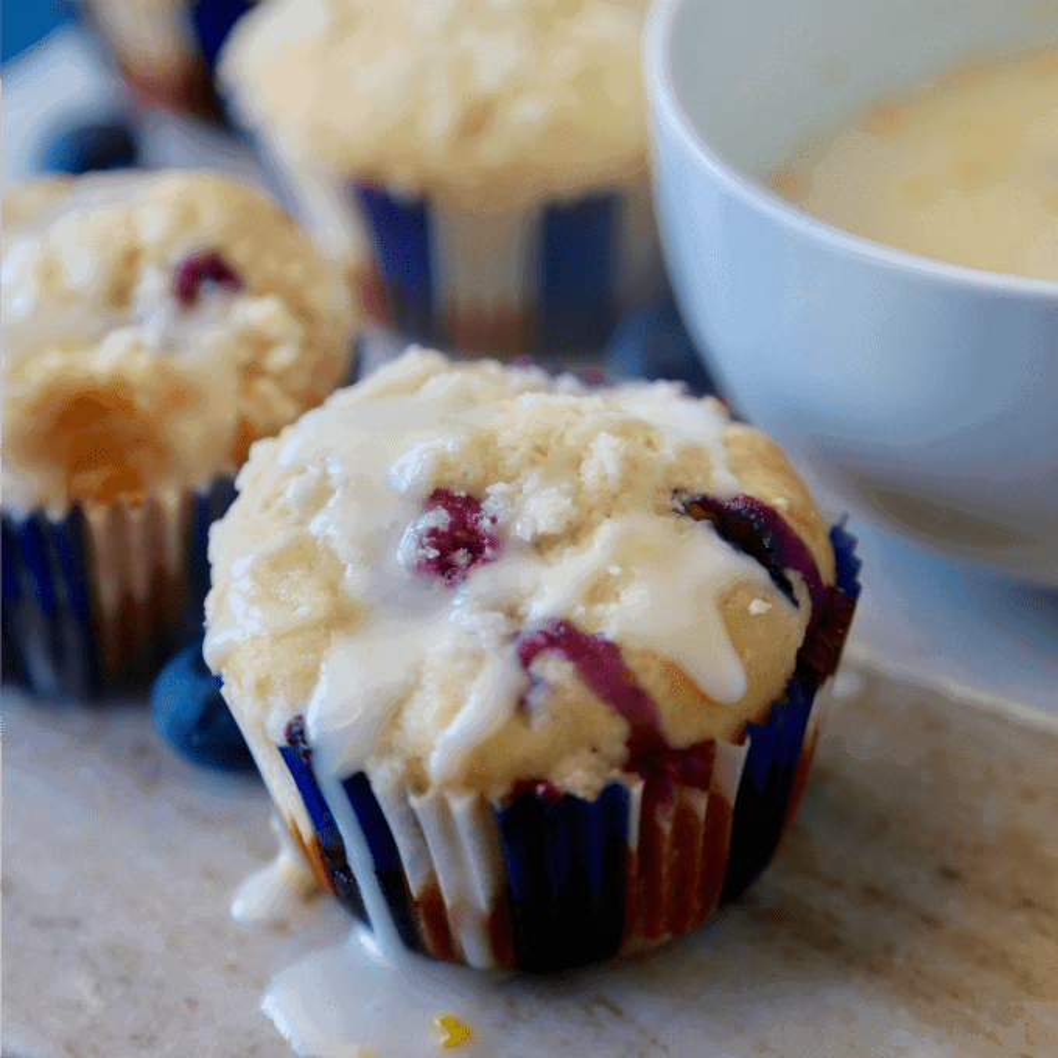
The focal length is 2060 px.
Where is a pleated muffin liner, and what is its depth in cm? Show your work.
Position in the image: (567, 840)
Endpoints: (333, 892), (800, 794)
Size in pixels = sqrt((800 - 333)^2 + (892 - 794)^2) = 477 px
Real size ≈ 5.2 cm
Distance = focal length * real size / size in pixels = 2060 * 5.2 / 477 = 22.5 cm
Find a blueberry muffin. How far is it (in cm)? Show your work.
Position in the image: (528, 652)
Endpoints: (220, 521), (803, 769)
Size in pixels = sqrt((803 - 220)^2 + (769 - 521)^2) = 634 px
Real size ≈ 6.8 cm
Distance = focal length * real size / size in pixels = 2060 * 6.8 / 634 = 22.1 cm
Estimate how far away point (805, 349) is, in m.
0.244
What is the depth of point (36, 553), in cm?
25.7
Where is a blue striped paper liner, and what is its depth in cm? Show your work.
Position in the image: (582, 839)
Endpoints: (349, 909), (792, 769)
Size in pixels = sqrt((792 - 349)^2 + (909 - 769)^2) = 465 px
Real size ≈ 5.0 cm
Distance = focal length * real size / size in pixels = 2060 * 5.0 / 465 = 22.2 cm
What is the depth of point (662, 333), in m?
0.310
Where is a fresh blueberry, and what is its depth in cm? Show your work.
Position in the image: (198, 714)
Endpoints: (170, 662), (229, 770)
Size in pixels = sqrt((229 - 170)^2 + (770 - 662)^2) = 123 px
Real size ≈ 1.5 cm
Distance = focal length * real size / size in pixels = 2060 * 1.5 / 123 = 25.1 cm
